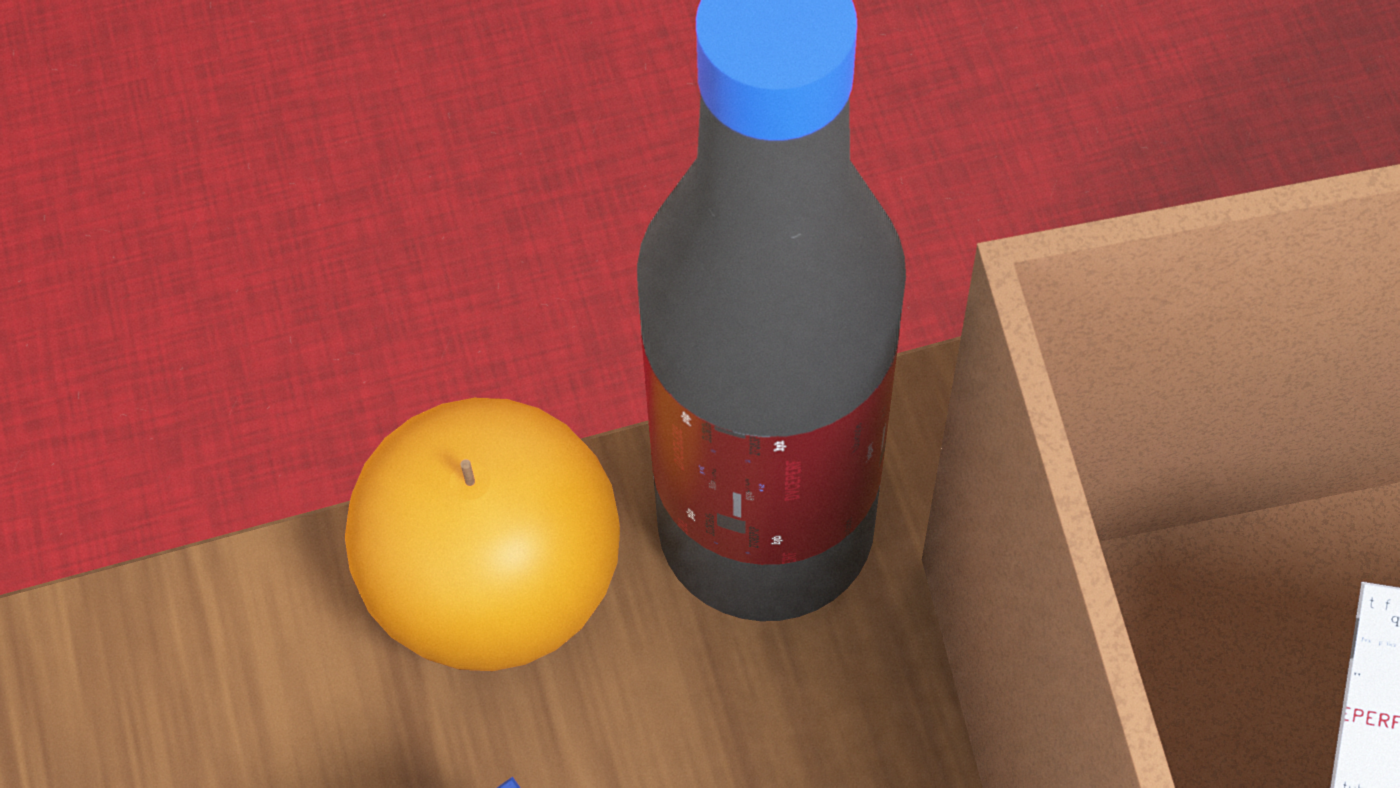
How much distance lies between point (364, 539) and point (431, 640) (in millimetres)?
30

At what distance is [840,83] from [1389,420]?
0.23 metres

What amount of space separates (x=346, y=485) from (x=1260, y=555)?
104.2 centimetres

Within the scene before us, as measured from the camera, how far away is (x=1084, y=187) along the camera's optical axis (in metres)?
1.69

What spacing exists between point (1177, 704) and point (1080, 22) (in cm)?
121.4

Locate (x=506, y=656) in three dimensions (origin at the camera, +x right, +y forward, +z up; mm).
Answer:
(-49, 585, -66)

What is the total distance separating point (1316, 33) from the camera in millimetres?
1747

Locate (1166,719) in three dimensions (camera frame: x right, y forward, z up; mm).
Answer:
(122, 607, -85)

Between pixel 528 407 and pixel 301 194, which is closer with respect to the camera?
pixel 528 407

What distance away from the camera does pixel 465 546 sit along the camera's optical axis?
56.8 cm

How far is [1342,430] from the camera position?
0.59 m

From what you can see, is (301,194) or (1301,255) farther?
(301,194)

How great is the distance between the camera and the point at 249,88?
5.713 ft

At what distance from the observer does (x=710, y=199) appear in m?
0.47

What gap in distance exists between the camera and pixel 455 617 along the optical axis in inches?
22.55

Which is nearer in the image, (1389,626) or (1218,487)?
(1389,626)

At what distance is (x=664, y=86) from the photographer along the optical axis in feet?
5.69
